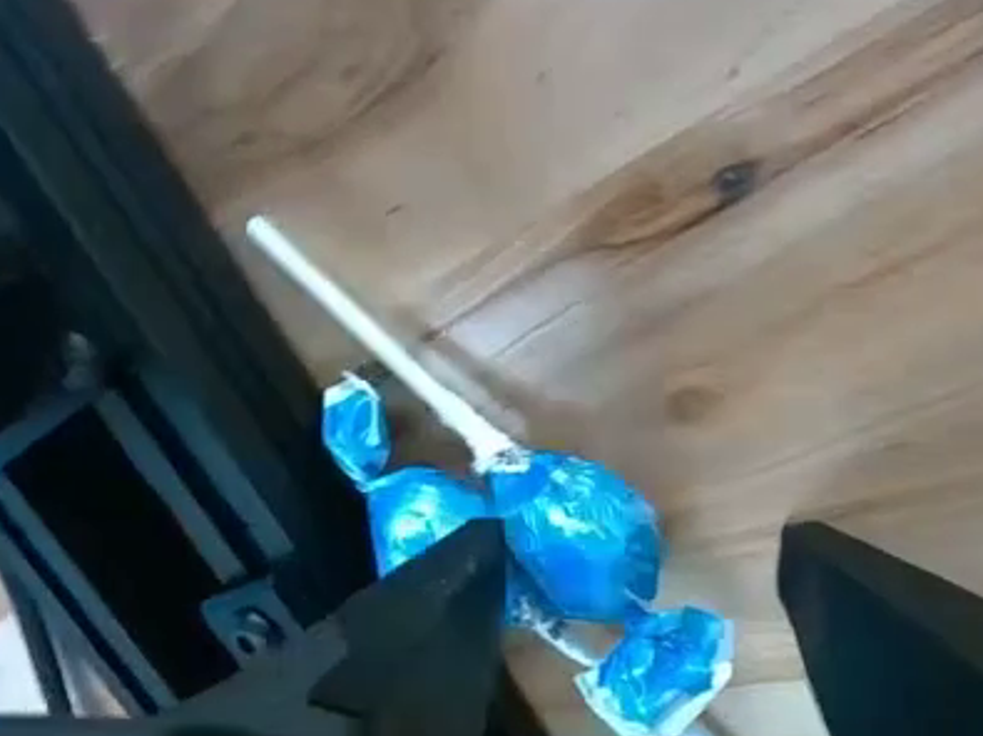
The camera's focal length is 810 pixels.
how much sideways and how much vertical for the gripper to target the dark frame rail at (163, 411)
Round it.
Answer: 7 centimeters to the left, 2 centimeters up.
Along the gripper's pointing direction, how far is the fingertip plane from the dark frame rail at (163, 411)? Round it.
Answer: 1 centimeter.
